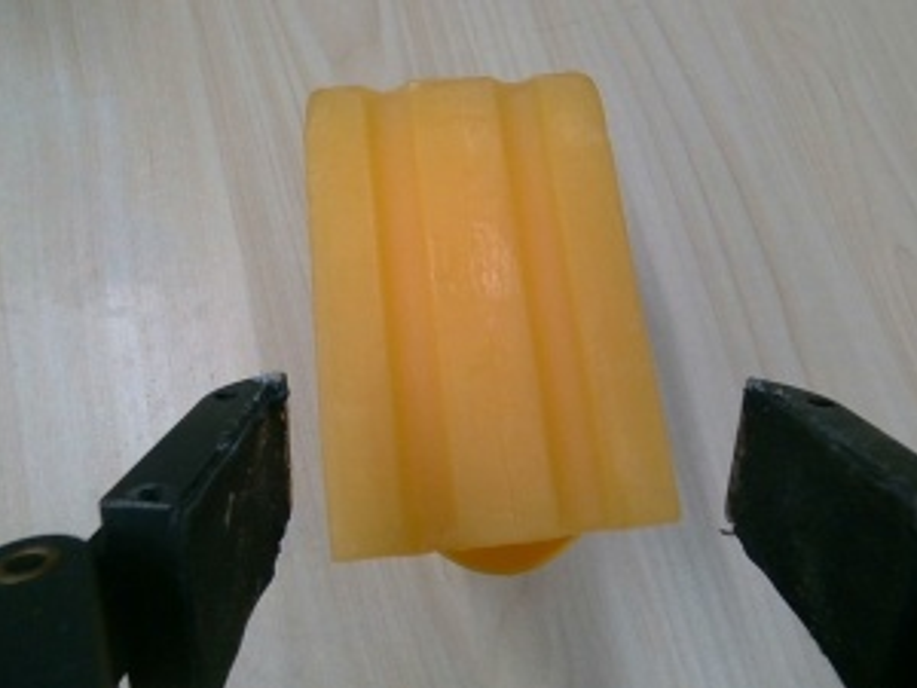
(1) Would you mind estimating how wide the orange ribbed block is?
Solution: 3 in
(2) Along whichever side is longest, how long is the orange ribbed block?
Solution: 5 in
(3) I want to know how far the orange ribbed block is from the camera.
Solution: 5 in
